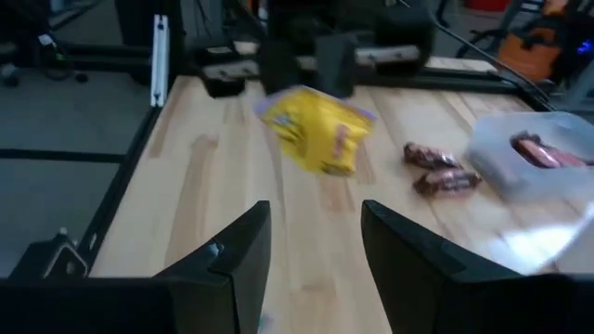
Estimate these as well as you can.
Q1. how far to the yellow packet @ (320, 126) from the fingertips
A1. Around 3.2 inches.

